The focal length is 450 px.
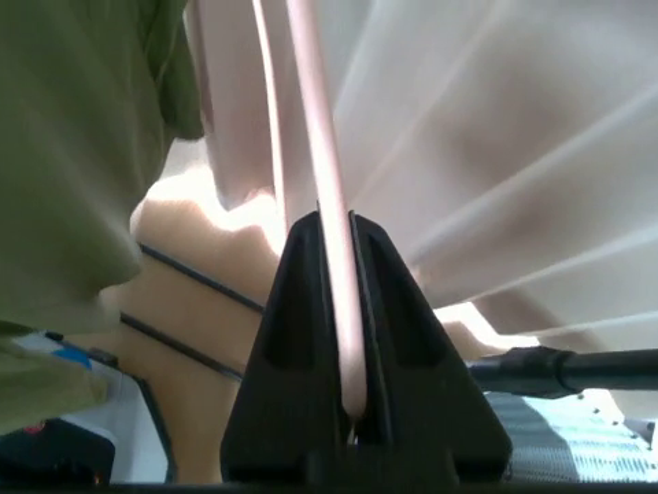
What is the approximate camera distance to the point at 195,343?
94.6cm

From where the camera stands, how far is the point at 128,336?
0.92 m

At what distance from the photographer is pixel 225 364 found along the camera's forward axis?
953 mm

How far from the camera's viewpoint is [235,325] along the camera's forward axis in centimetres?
97.2

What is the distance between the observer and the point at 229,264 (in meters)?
0.99

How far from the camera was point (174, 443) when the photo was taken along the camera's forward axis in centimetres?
89.5

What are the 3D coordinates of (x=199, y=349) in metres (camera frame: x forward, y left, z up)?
(0.947, 0.283, -0.221)

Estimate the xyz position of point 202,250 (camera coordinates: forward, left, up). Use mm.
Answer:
(983, 287, -8)

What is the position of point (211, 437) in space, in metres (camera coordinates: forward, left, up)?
(0.920, 0.249, -0.400)

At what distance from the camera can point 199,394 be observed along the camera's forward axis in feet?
3.05

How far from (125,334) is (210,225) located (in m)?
0.29

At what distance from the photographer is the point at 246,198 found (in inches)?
39.81

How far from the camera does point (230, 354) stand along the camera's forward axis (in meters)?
0.96
